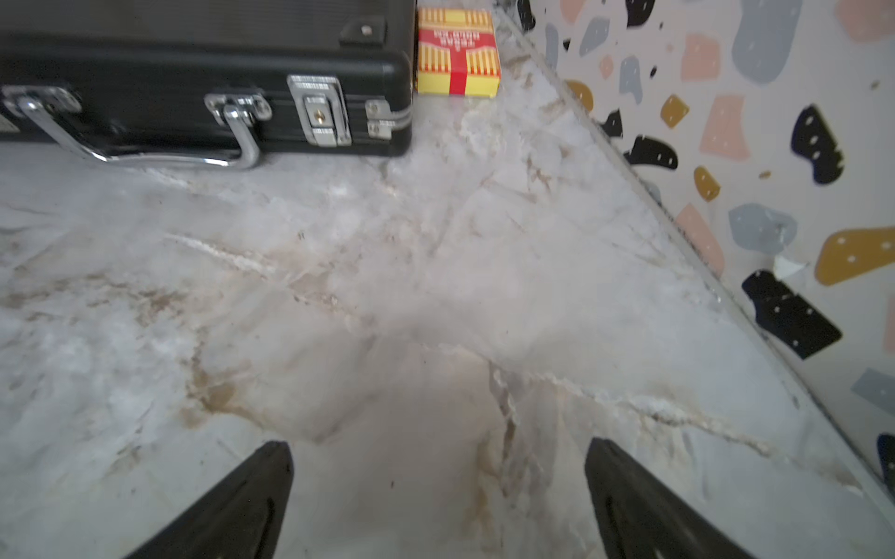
What is the Euclidean distance from the gripper fingertips to the storage box at (458, 61)?
Options: 16.0 inches | 10.3 inches

10.3 inches

